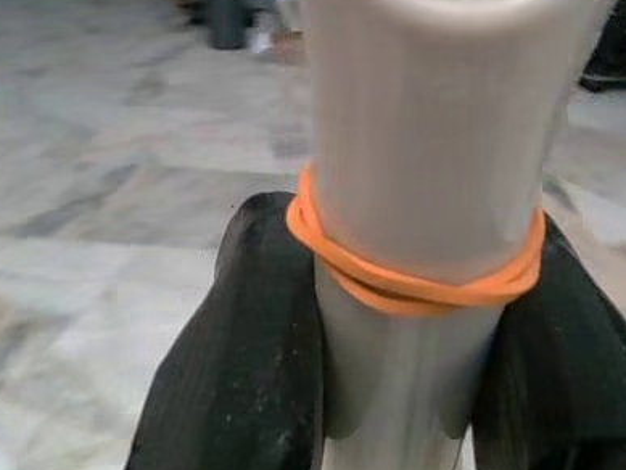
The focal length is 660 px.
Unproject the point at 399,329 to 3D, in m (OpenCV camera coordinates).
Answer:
(0.009, 0.009, 0.066)

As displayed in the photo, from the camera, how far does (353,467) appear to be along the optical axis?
0.297ft

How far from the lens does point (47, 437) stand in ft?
3.31

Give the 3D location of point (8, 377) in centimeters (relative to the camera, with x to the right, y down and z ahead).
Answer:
(-48.6, 22.6, 109.1)

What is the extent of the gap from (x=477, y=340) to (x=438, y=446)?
0.02 m

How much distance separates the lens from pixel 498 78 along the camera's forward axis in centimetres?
6.0

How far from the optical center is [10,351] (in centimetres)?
113.3

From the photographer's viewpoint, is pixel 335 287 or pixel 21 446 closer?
pixel 335 287

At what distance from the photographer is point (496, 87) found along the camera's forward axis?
60mm

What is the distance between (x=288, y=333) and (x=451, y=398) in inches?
0.91

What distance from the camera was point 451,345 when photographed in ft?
0.23

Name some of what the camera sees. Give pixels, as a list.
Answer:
- orange rubber band [414, 272]
- cream broom handle [420, 102]

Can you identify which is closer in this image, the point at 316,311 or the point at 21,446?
the point at 316,311

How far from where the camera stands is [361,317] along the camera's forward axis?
66 millimetres

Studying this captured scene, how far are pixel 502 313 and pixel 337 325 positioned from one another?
22 millimetres

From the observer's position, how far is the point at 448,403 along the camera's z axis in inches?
3.08

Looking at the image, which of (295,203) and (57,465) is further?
(57,465)
